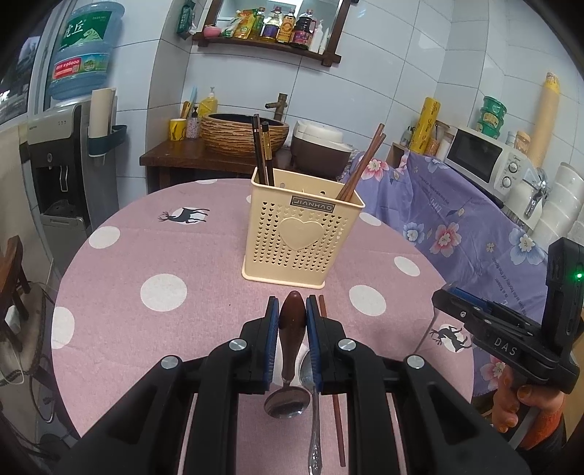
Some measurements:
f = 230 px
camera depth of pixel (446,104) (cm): 93.5
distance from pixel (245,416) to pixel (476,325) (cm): 23.2
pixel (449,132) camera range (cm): 90.2
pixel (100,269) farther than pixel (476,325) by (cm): 13.2
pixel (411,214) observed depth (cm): 100.9
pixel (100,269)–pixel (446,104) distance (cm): 169.6
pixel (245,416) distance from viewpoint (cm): 17.7
